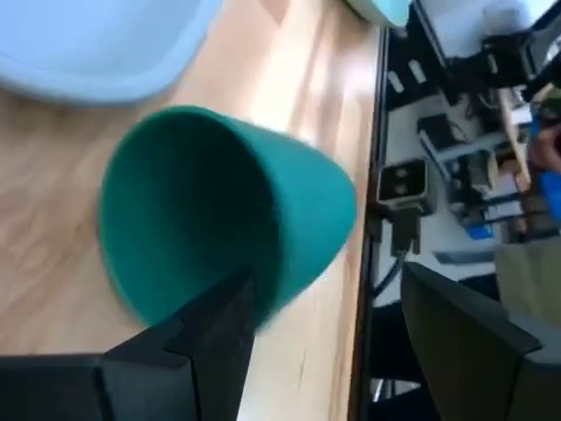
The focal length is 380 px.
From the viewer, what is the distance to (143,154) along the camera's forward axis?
14.2cm

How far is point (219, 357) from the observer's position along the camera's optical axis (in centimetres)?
7.0

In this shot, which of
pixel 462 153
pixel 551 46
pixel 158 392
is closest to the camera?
pixel 158 392

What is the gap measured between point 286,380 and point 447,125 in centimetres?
359.8

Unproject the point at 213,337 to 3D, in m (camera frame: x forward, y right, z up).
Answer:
(0.067, -0.012, -0.022)

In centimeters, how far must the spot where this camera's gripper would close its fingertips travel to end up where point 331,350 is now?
14.6

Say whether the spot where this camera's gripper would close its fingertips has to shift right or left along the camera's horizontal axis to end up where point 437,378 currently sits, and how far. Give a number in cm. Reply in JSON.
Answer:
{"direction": "right", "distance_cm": 2.1}

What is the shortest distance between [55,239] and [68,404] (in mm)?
108

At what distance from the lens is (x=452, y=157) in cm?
341.3

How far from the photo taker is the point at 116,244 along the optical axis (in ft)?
0.468

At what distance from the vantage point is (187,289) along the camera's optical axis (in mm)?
153

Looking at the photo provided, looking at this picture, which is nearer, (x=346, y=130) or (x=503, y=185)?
(x=346, y=130)

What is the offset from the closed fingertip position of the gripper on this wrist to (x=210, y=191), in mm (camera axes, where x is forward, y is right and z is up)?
(57, -44, 29)

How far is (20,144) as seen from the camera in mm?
128

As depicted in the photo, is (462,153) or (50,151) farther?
(462,153)

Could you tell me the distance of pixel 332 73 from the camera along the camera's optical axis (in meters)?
0.341

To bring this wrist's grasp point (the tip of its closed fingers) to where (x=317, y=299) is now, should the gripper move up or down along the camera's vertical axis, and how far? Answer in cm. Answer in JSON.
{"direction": "down", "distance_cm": 3.6}

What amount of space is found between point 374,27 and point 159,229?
433 millimetres

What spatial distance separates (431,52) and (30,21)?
648 millimetres

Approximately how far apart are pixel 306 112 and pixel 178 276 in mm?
176

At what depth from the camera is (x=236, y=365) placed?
82 millimetres

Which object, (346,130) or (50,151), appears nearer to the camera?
(50,151)

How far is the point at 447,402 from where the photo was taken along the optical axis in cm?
7.9

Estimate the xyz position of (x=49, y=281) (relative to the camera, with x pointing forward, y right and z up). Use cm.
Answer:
(12.5, -7.5, -2.3)

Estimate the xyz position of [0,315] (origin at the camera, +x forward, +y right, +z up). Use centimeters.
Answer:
(11.3, -8.2, -3.1)

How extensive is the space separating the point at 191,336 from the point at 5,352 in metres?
0.082

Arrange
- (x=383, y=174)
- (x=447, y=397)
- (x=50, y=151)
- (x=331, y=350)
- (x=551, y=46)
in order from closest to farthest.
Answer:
(x=447, y=397)
(x=50, y=151)
(x=331, y=350)
(x=383, y=174)
(x=551, y=46)
